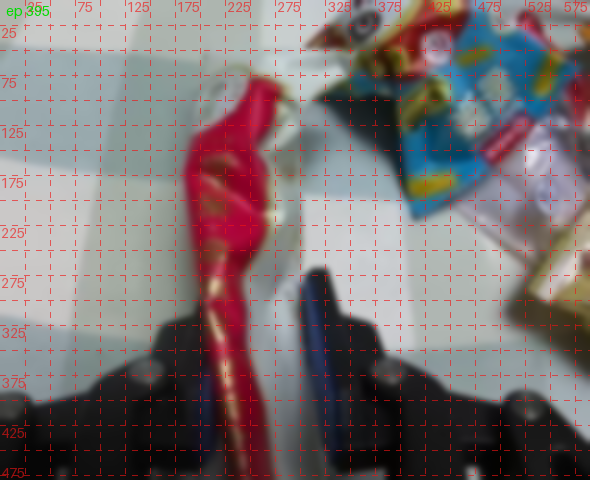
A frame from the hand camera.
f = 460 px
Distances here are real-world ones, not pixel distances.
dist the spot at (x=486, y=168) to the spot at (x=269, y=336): 0.098 meters
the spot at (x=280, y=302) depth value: 0.108 meters
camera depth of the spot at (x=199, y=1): 0.169 meters
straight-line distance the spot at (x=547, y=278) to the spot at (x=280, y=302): 0.089 meters
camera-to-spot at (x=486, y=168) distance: 0.150 meters
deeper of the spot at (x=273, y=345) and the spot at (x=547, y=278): The spot at (x=547, y=278)
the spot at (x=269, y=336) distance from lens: 0.102 meters
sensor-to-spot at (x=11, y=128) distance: 0.133 meters
